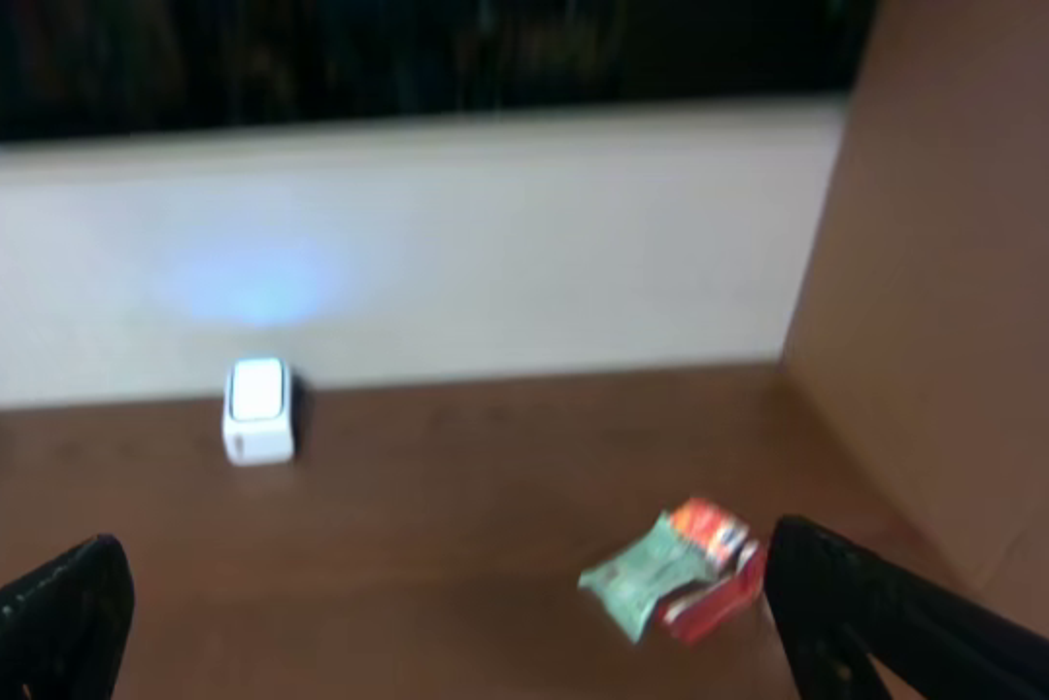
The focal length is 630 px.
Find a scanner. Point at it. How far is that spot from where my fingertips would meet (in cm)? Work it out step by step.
Where the fingertips would meet: pixel (434, 578), depth ~ 9.5 cm
Scanner: pixel (257, 411), depth ~ 84.2 cm
Ahead = object depth - fingertip depth = 84.2 - 9.5 = 74.7 cm
Right of the fingertips ~ -23.7 cm
Down from the fingertips ~ 5.1 cm
Total distance = sqrt(ahead**2 + right**2 + down**2) = sqrt(74.7**2 + (-23.7)**2 + 5.1**2) = 78.5 cm
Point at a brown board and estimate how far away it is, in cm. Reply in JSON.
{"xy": [966, 273], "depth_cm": 61.8}
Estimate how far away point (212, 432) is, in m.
0.913
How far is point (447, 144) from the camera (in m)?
0.773
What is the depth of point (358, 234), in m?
0.838
